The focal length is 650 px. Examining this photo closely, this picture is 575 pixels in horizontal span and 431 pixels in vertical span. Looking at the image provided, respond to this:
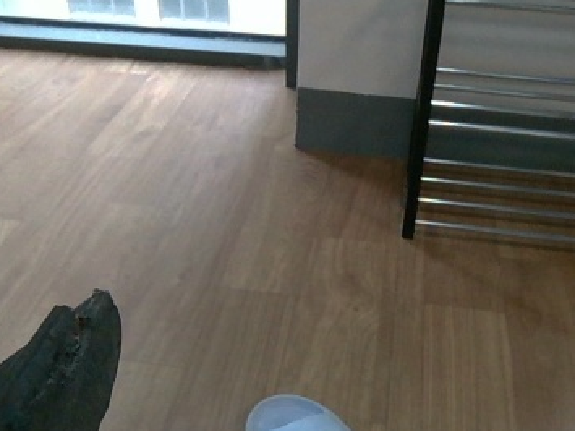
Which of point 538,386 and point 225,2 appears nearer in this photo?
point 538,386

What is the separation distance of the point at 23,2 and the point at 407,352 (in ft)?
4.694

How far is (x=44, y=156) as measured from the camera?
45.53 inches

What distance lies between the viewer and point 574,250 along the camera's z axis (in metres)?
0.893

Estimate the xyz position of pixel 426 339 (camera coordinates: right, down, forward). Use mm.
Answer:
(167, 148, 776)

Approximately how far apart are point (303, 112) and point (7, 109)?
63.5 centimetres

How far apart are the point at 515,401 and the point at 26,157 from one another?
35.26 inches

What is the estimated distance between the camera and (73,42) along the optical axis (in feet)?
5.123

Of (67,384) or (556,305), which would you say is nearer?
(67,384)

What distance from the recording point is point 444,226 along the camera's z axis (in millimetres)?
949

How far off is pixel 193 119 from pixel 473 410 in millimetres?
801

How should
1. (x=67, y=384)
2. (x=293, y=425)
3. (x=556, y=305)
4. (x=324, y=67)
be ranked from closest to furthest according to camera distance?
(x=67, y=384)
(x=293, y=425)
(x=556, y=305)
(x=324, y=67)

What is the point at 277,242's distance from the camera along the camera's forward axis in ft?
3.060

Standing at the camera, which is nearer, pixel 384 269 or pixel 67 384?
pixel 67 384

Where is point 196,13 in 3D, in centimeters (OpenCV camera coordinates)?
(-22.7, -50.5, 160.6)

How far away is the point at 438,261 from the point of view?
0.886 meters

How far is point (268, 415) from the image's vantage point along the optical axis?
684 mm

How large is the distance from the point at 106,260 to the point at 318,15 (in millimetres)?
498

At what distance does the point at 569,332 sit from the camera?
0.775 metres

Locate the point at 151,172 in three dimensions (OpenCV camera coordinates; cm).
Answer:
(-22.9, -7.3, 110.5)

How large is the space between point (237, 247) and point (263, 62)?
71.0 centimetres

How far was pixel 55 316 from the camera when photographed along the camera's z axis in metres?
0.090

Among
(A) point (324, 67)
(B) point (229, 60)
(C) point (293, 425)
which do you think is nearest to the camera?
(C) point (293, 425)
